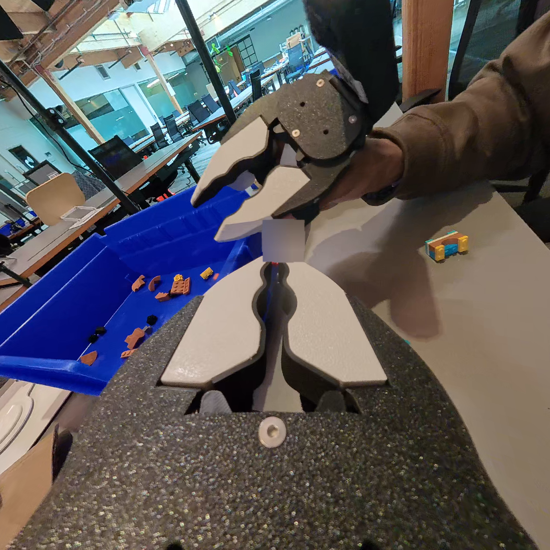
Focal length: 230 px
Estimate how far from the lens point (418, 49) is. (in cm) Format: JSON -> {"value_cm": 112.2}
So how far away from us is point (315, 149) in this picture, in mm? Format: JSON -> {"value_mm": 174}
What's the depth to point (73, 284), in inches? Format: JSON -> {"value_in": 13.0}
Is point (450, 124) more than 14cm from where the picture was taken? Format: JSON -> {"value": true}
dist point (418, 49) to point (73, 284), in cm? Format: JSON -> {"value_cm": 168.1}
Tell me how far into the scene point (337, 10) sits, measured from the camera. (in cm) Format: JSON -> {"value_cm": 9.7}
